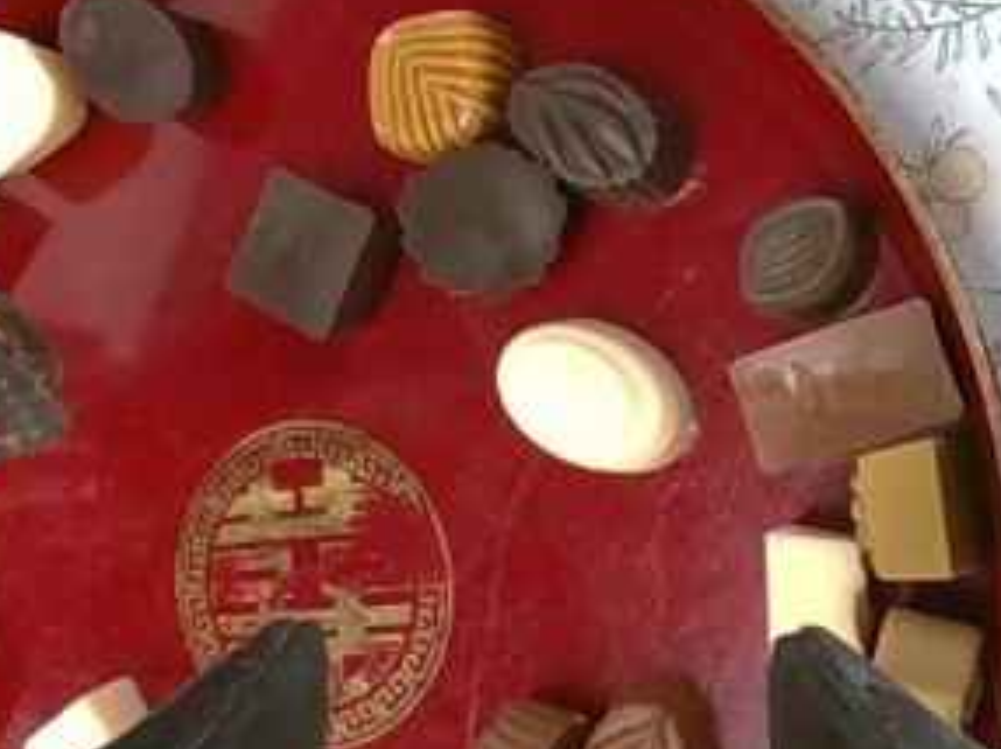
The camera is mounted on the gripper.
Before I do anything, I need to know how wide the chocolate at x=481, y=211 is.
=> roughly 2.9 centimeters
